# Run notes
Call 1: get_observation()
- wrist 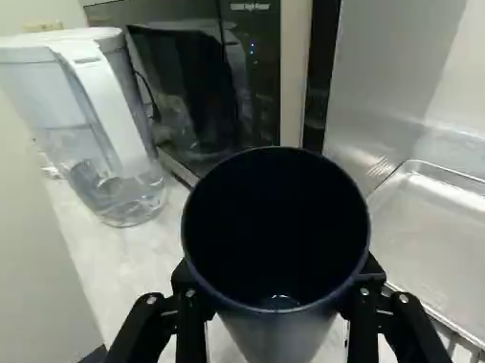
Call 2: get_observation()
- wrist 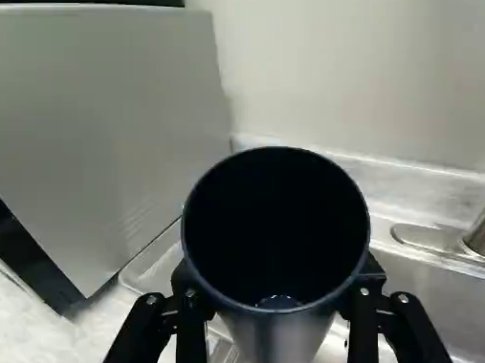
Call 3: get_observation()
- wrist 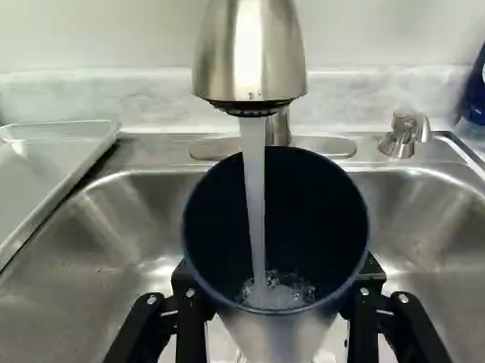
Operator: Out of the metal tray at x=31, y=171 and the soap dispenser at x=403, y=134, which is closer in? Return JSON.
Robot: {"value": "soap dispenser"}
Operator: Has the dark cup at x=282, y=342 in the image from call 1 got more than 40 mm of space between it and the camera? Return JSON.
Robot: {"value": true}
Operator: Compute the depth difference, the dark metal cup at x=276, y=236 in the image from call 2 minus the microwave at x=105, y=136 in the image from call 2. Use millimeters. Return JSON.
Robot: {"value_mm": -95}
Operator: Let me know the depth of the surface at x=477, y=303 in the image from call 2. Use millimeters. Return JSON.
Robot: {"value_mm": 268}
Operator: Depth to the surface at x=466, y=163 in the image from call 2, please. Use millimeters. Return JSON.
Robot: {"value_mm": 326}
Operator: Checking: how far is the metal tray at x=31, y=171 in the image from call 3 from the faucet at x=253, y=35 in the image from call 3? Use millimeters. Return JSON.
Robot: {"value_mm": 389}
